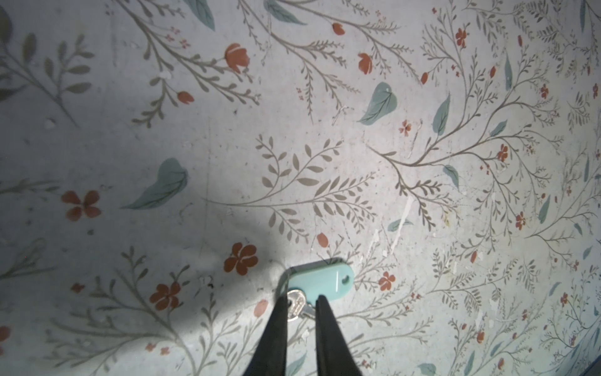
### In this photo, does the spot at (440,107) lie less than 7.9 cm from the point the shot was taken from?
no

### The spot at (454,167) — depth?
17.1 cm

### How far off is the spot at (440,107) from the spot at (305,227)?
13.5 cm

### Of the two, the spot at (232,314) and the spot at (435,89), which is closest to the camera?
the spot at (232,314)

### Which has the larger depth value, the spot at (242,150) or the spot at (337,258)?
the spot at (337,258)

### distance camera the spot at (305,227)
12.3 cm

